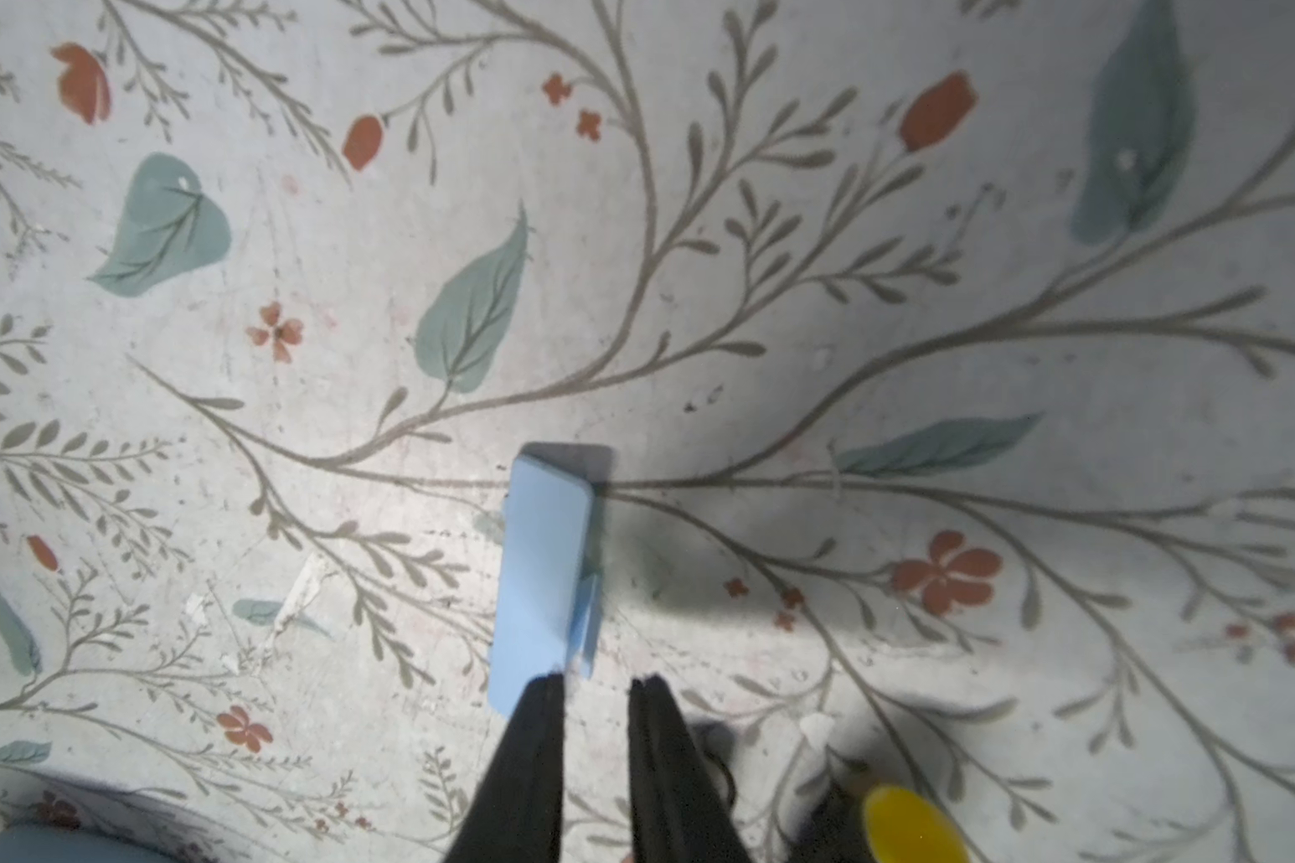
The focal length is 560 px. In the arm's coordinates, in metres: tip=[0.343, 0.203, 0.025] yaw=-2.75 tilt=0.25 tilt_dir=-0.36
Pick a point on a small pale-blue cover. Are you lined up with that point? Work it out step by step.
Small pale-blue cover: pixel (544, 581)
Spot straight below the gripper: (622, 626)
Gap right in the picture ≈ -0.015 m
Gap up in the picture ≈ 0.010 m
Picture right, in the arm's axes = (cos(yaw), sin(yaw)) = (cos(-2.75), sin(-2.75)) = (-0.924, -0.382)
Picture up, in the arm's axes = (-sin(yaw), cos(yaw)) = (0.382, -0.924)
Move = gap right × picture right + gap up × picture up = -0.015 × (-0.924, -0.382) + 0.010 × (0.382, -0.924) = (0.018, -0.004) m
Target = tip + move = (0.343, 0.203) + (0.018, -0.004) = (0.361, 0.199) m
Distance to move = √(0.018² + (-0.004)²) = 0.018 m
Lined up (within 0.02 m)? 0.018 < 0.02, so yes
